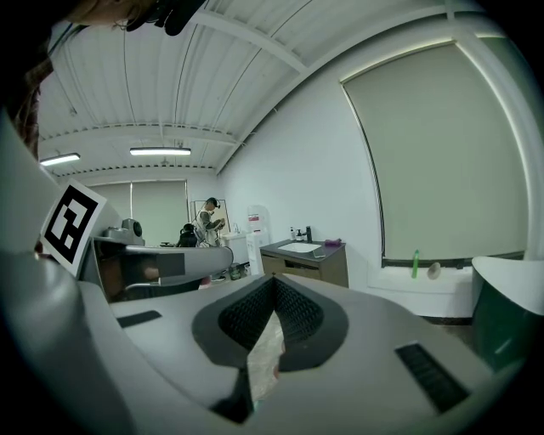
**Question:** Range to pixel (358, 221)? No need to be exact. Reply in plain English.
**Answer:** Pixel (358, 221) sits 105 centimeters from the camera.

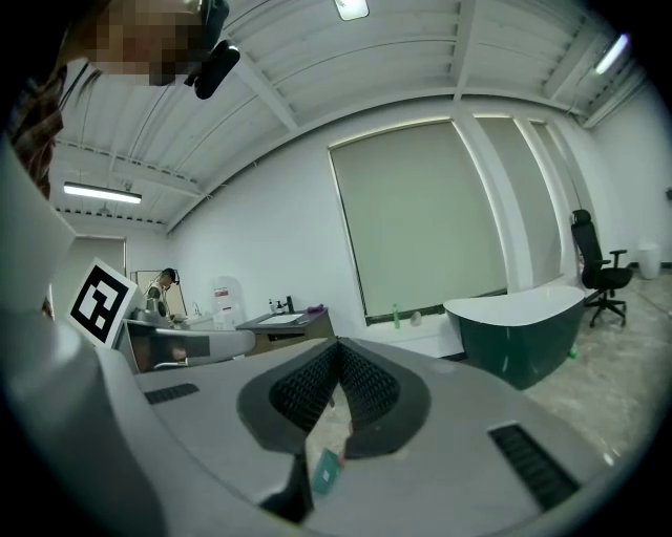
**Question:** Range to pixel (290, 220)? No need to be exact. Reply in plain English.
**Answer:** Pixel (290, 220) sits 169 centimeters from the camera.

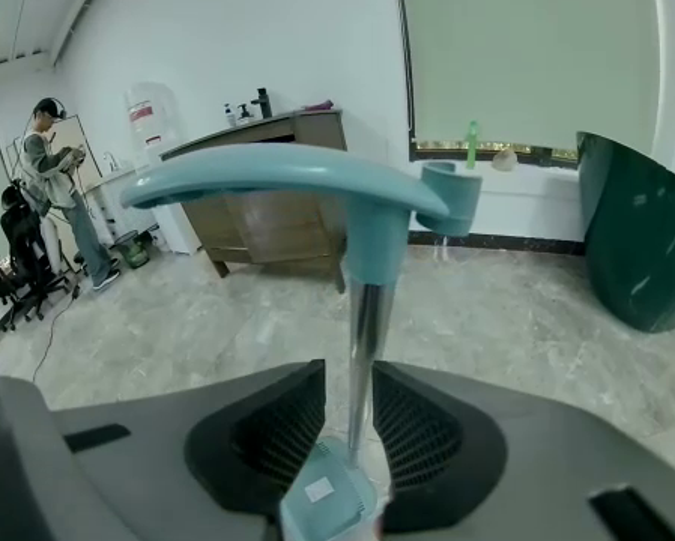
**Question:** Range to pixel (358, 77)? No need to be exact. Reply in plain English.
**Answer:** Pixel (358, 77) sits 85 centimeters from the camera.

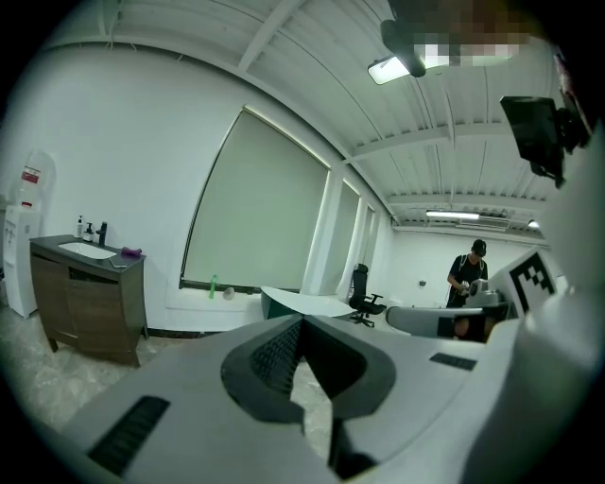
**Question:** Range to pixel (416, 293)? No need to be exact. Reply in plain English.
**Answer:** Pixel (416, 293) sits 339 centimeters from the camera.

